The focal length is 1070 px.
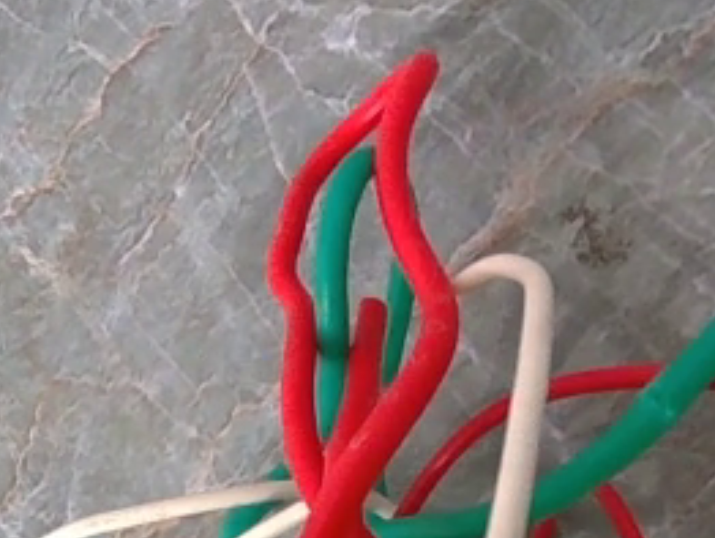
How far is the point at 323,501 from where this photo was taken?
0.08 metres

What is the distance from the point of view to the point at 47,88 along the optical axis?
165 millimetres

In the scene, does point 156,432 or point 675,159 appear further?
point 156,432

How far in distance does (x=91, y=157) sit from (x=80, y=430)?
1.60 inches

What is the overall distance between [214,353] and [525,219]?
1.99 inches

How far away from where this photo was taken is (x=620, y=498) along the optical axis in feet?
0.37

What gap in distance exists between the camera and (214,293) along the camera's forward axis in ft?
0.48

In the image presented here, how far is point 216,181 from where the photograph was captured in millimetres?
147

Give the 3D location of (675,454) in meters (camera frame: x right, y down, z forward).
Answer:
(0.034, 0.020, 0.111)

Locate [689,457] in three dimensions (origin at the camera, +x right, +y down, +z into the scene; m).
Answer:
(0.035, 0.020, 0.110)

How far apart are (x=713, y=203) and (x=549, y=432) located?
1.24 inches

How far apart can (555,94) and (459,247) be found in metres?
0.02

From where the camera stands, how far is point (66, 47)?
162mm

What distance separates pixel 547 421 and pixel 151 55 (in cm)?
7.6

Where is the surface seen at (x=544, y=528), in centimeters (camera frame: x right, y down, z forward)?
(2.1, 3.0, 11.9)

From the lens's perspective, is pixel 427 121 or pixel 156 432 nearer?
pixel 427 121

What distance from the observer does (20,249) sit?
170mm

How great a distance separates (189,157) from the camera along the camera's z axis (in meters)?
0.15

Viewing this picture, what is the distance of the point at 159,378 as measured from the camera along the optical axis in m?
0.15

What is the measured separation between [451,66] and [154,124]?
48 mm
